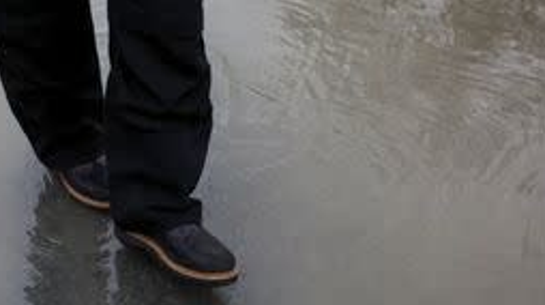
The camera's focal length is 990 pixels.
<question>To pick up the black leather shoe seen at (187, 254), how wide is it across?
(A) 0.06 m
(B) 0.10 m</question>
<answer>B</answer>
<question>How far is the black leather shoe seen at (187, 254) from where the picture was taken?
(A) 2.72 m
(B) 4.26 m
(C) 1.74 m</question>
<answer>C</answer>
